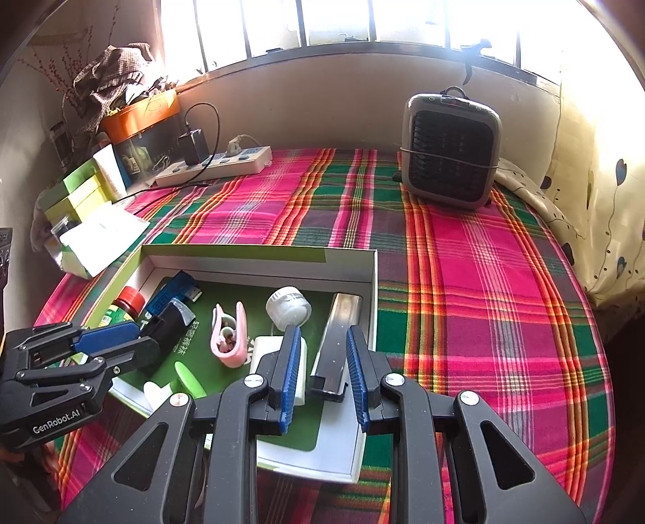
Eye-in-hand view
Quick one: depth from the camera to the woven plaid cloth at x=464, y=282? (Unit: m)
0.189 m or so.
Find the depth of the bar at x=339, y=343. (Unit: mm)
155 mm, roughly.
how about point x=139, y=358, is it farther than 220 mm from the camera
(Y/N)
N.
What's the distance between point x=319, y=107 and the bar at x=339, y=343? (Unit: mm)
Straight line: 467 mm.
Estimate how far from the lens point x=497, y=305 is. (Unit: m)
The depth is 0.169 m.
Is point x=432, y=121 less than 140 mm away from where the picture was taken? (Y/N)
N.
